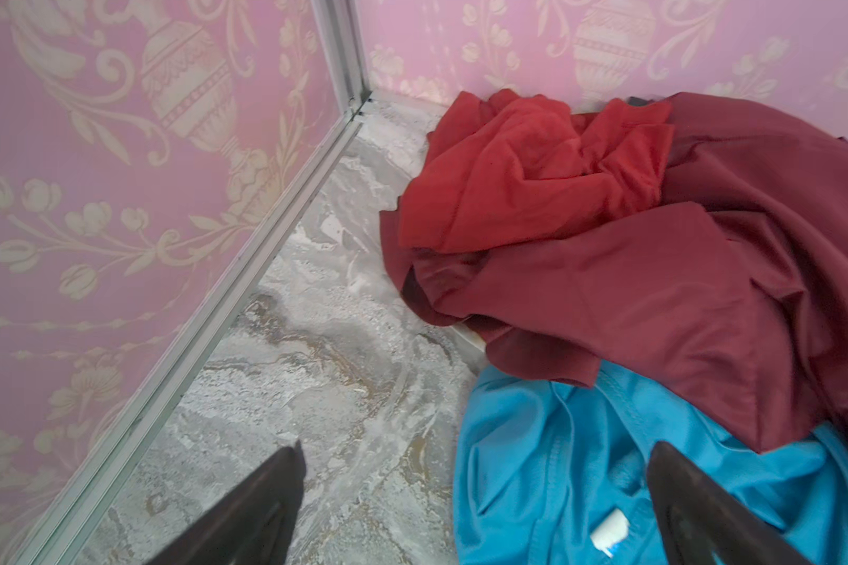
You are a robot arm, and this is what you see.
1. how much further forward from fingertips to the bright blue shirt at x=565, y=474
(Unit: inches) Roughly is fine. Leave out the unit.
3
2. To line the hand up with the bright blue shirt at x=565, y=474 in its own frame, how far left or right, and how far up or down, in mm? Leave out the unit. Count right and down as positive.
[60, 135]
